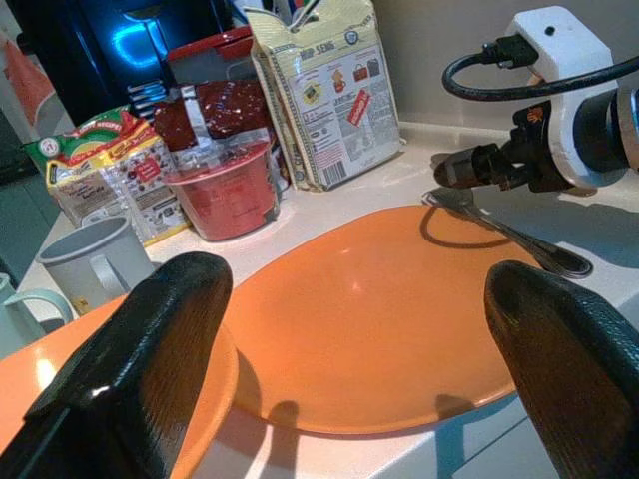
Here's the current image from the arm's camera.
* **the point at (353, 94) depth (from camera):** 49.5 cm.
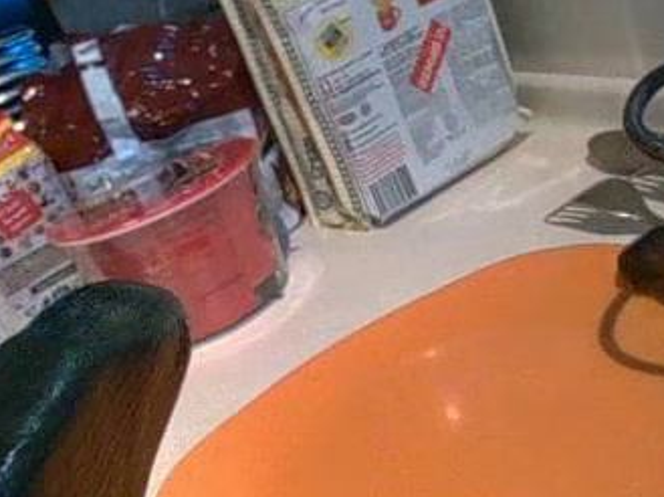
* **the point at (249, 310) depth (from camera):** 47.5 cm.
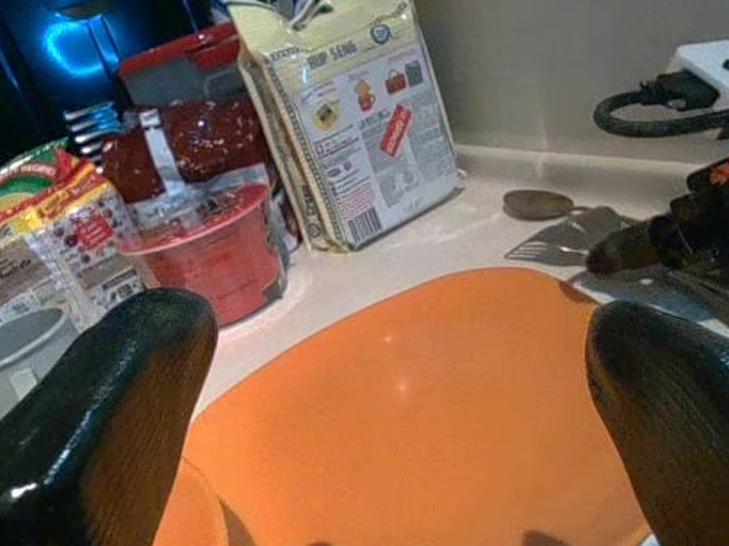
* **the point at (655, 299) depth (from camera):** 31.9 cm.
